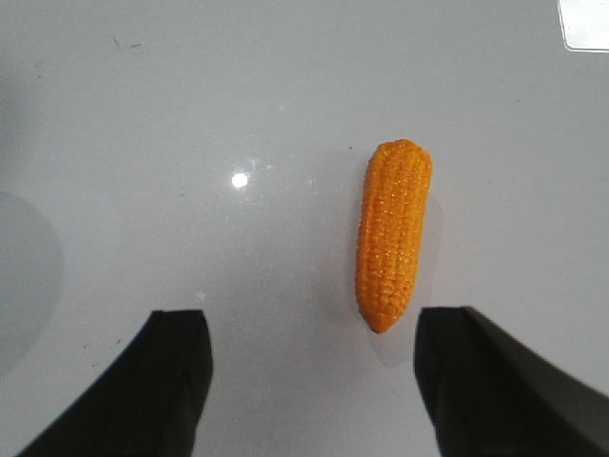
Question: What depth would a depth sensor at the camera report for the spot at (555,183)? (Unit: metres) Tell me briefly.
Answer: 0.354 metres from the camera.

Question: distance from camera to the corn? (Unit: metres) Tell me briefly.
Answer: About 0.303 metres from the camera.

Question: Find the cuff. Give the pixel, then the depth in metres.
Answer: I can't see the cuff here.

